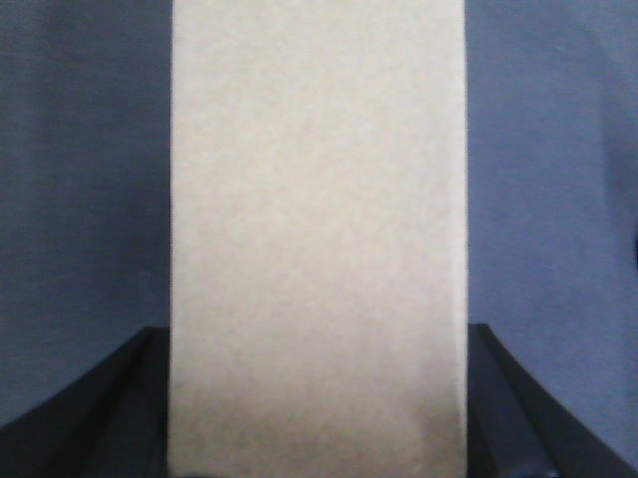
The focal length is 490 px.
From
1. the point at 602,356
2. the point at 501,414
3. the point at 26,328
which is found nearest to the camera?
the point at 501,414

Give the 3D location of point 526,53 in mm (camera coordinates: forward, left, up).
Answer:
(447, -197, 148)

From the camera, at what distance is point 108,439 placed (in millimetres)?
75

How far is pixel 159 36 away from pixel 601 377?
0.441 meters

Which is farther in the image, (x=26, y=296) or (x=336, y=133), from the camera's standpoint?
(x=26, y=296)

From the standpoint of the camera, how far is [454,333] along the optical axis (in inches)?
3.17

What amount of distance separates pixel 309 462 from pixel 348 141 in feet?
0.174

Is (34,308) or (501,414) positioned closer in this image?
(501,414)

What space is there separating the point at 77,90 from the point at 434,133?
0.284 meters

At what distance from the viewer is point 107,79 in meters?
0.314

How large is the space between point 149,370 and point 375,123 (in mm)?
60

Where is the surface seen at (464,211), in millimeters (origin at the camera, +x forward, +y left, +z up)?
(83, -26, 1)

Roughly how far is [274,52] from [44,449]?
6.9 centimetres

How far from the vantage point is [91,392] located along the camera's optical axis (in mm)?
77

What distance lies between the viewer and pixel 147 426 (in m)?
0.080

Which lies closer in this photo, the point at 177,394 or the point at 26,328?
the point at 177,394

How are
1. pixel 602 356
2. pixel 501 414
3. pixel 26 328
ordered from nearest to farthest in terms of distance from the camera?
pixel 501 414 < pixel 26 328 < pixel 602 356

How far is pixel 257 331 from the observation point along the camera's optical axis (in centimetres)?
8.2

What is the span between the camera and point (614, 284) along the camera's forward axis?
440 millimetres

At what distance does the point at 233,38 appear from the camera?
0.088 m

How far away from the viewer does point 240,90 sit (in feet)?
0.286

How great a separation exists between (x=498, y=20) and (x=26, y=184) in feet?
1.308

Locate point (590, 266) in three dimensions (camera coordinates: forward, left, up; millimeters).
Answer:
(433, -247, -43)
